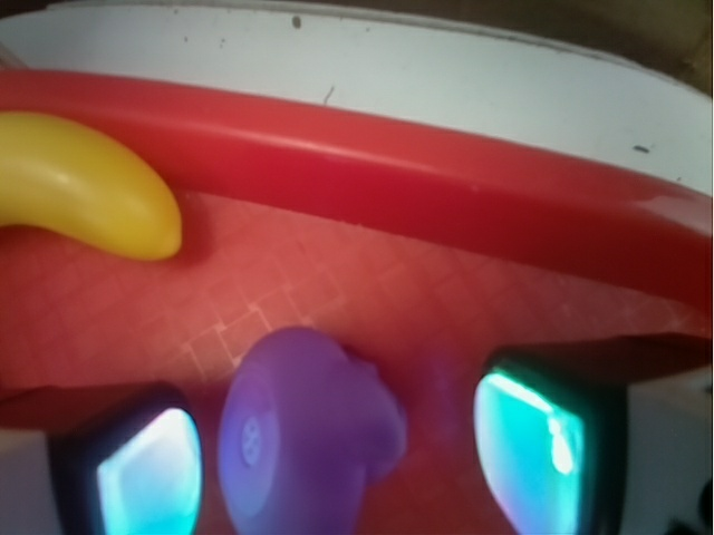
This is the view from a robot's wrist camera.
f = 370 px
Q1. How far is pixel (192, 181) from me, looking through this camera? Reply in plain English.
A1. Around 8 cm.

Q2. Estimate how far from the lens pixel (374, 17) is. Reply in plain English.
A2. Approximately 10 cm.

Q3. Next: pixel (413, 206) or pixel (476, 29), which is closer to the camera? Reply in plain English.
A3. Pixel (413, 206) is nearer.

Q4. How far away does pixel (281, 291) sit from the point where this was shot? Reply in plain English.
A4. It's roughly 8 cm from the lens.

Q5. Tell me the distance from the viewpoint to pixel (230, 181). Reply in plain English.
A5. The depth is 8 cm.

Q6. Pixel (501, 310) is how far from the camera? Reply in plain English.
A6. Estimated at 7 cm.

